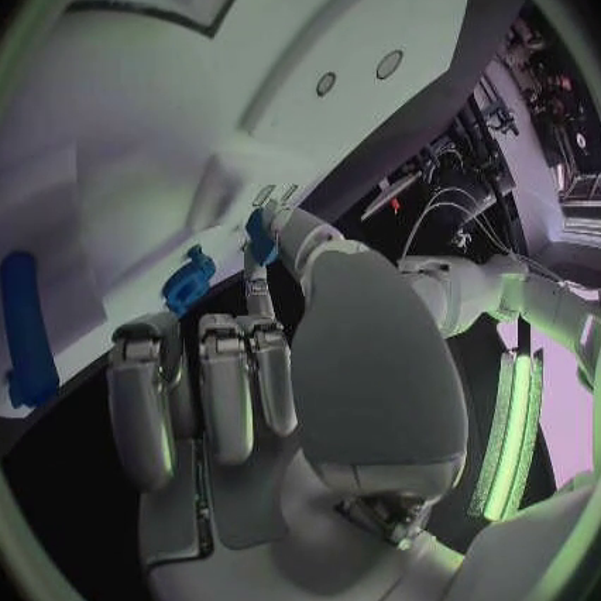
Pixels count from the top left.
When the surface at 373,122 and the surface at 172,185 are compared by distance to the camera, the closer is the surface at 172,185.
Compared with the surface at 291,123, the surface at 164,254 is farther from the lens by 1.2 inches.
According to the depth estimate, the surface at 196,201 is 4.0 inches from the camera.
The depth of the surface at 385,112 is 5.5 inches.
